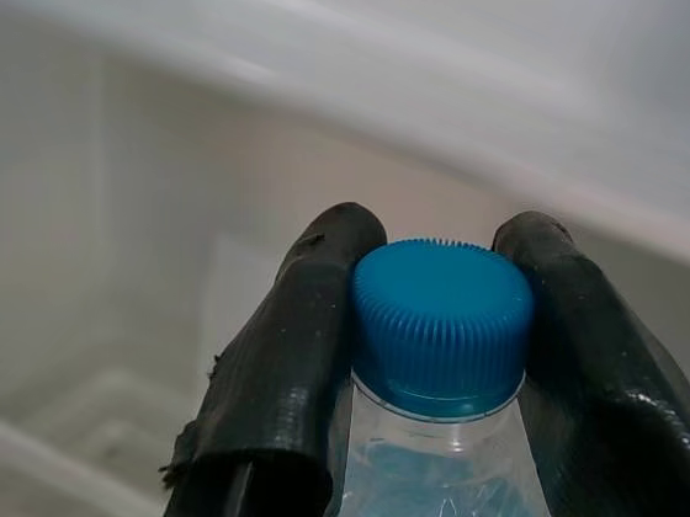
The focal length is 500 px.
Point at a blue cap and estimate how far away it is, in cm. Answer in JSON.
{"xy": [445, 308], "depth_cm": 7.1}
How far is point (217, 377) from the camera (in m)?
0.06
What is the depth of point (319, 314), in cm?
6.4
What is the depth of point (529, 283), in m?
0.08
